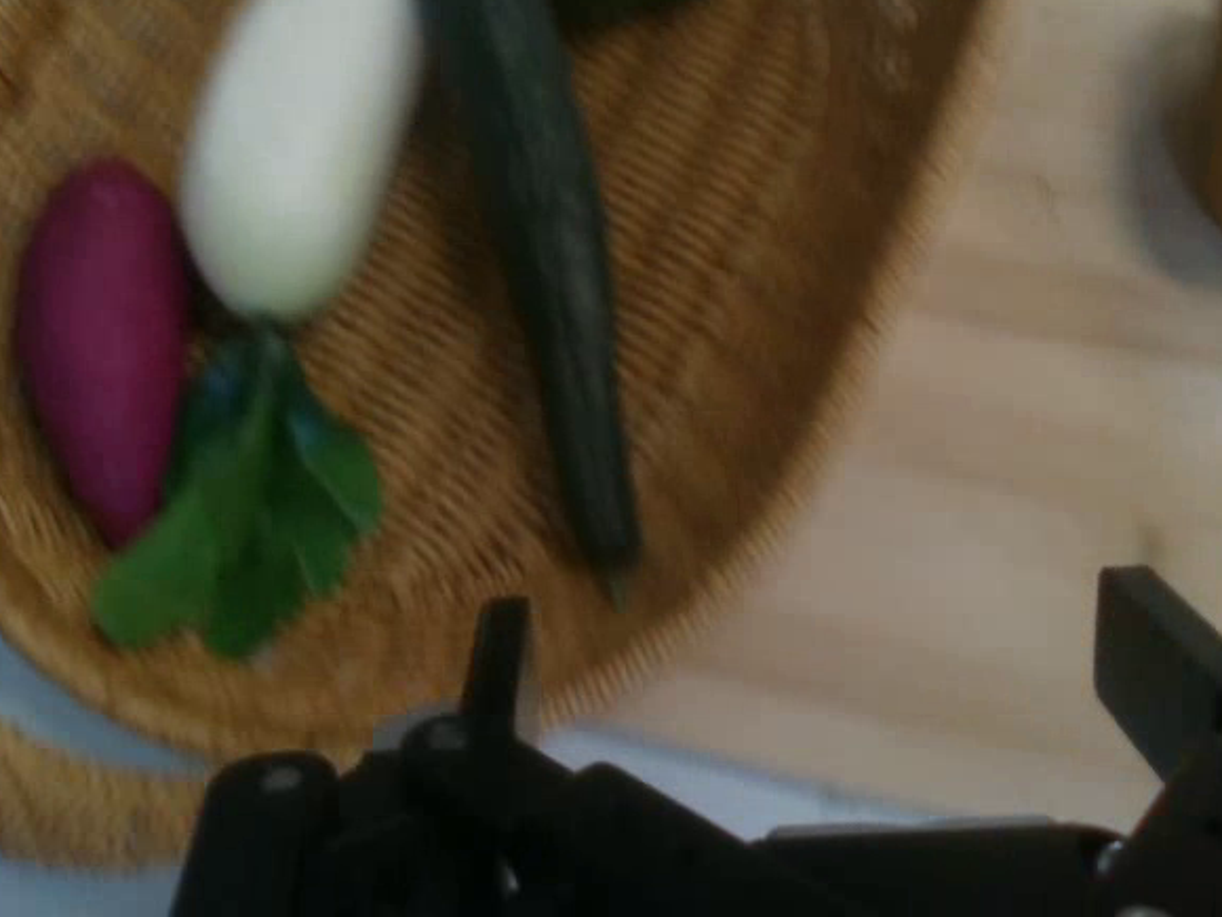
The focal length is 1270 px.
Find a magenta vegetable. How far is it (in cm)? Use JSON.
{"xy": [104, 359], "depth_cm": 35.8}
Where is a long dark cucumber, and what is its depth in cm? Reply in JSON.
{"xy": [534, 222], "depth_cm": 36.1}
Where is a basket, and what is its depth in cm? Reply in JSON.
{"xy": [744, 346], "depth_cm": 38.6}
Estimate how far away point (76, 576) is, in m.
0.363
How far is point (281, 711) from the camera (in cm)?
35.9
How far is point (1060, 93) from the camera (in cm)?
41.2
